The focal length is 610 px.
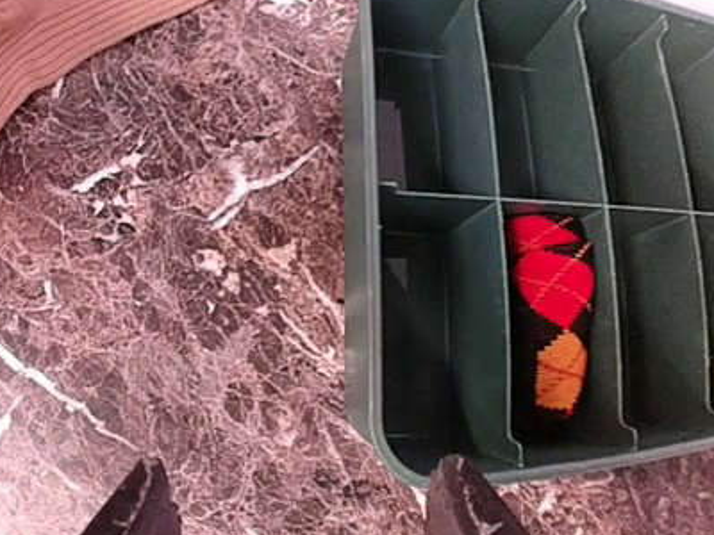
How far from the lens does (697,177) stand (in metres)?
0.343

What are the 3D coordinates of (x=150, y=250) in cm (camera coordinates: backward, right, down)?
(-28.9, -10.1, -0.8)

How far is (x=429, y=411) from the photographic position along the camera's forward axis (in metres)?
0.304

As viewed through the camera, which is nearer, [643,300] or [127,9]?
[127,9]

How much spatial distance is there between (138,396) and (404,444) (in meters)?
0.127

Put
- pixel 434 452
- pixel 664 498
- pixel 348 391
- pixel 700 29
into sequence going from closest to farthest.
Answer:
pixel 434 452
pixel 348 391
pixel 700 29
pixel 664 498

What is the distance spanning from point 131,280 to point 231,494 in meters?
0.115

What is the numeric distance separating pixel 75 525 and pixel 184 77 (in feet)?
0.782

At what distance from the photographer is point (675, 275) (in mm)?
303

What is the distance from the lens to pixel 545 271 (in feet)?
0.889

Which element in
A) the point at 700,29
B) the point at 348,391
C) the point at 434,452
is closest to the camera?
the point at 434,452

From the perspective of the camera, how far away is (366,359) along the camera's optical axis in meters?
0.225

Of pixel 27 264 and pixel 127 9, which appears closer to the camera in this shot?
pixel 27 264

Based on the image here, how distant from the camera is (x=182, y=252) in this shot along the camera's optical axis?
0.293 m

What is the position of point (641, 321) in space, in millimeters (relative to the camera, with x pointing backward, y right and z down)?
(-328, 165, 33)

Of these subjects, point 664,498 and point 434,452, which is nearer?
point 434,452

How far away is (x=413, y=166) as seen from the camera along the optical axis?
12.82 inches

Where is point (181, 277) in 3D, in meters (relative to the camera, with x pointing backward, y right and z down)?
(-0.290, -0.086, 0.005)

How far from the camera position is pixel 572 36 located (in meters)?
0.297

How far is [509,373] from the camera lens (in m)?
0.250

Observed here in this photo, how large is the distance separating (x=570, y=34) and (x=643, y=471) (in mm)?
257

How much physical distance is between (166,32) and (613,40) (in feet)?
0.851

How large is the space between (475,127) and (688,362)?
0.546 feet
